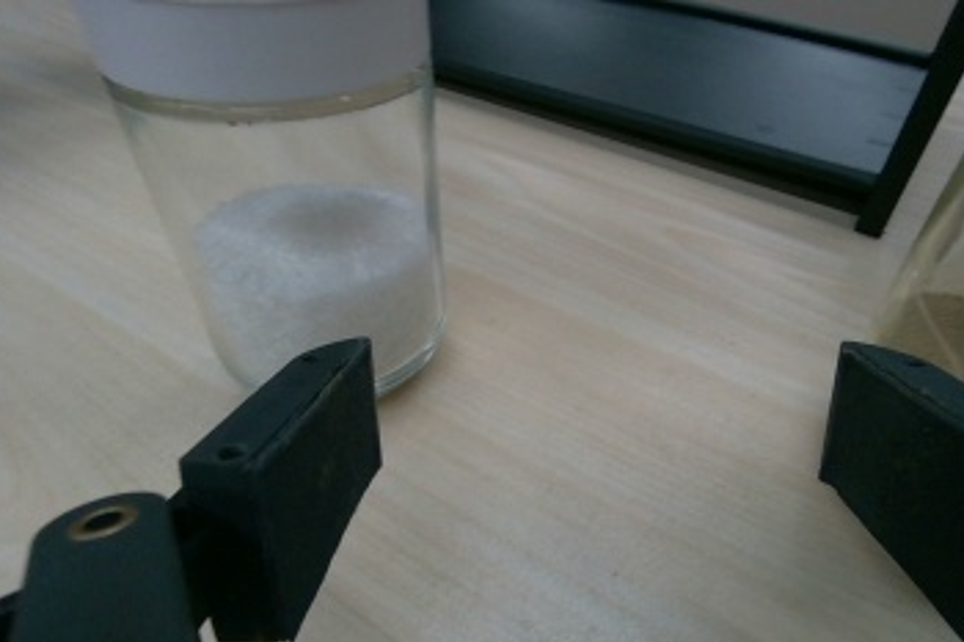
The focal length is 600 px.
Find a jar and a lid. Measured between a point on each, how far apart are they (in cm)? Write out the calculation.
Jar: at (271, 89), depth ≈ 9.4 cm
Lid: at (218, 50), depth ≈ 8.9 cm
Difference in the image plane ≈ 0.6 cm
Depth difference = 9.4 − 8.9 = 0.5 cm
Straight-line distance = √(difference in the image plane² + depth difference²) = √(0.6² + 0.5²) = 0.8 cm
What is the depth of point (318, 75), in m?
0.096
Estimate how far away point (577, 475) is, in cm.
14.6
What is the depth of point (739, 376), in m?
0.174
